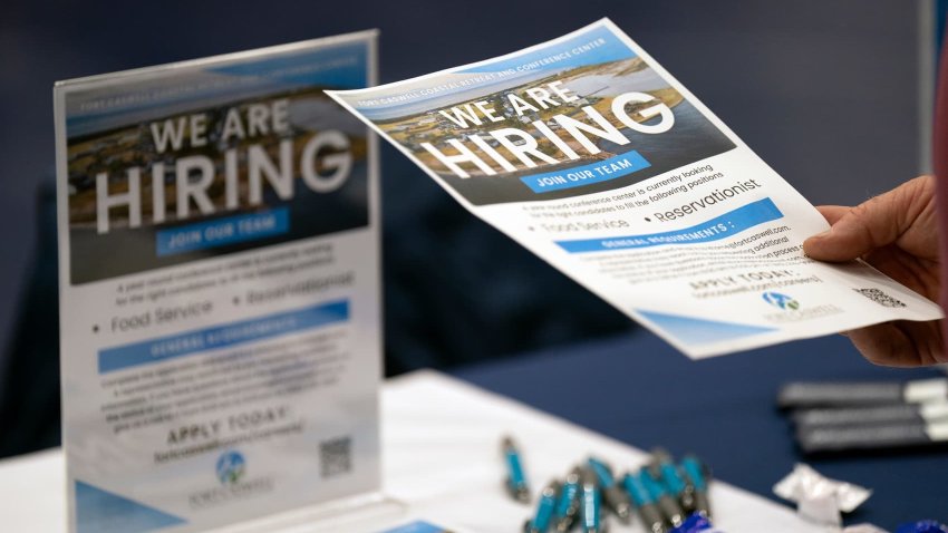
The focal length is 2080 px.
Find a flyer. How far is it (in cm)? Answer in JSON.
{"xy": [632, 193], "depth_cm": 109.5}
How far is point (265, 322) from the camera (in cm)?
126.7
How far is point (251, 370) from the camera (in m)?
1.264
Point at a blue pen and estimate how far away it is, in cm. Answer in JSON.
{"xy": [514, 472], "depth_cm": 132.6}
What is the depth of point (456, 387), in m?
1.533
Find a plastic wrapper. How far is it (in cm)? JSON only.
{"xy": [820, 495], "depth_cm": 125.2}
